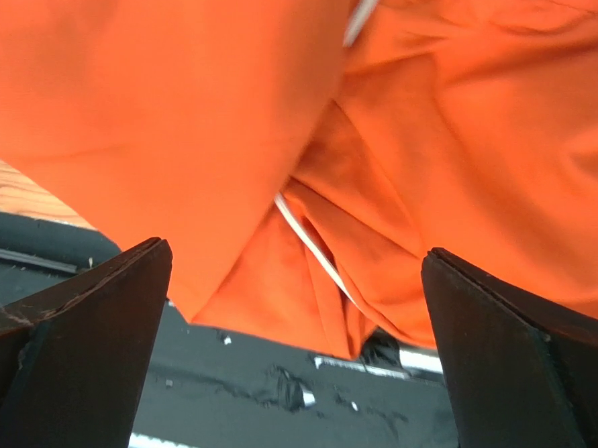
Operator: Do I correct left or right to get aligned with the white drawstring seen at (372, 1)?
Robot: Right.
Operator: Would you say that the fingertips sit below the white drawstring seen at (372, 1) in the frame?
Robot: Yes.
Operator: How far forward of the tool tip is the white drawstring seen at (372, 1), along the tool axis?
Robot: 4.1 in.
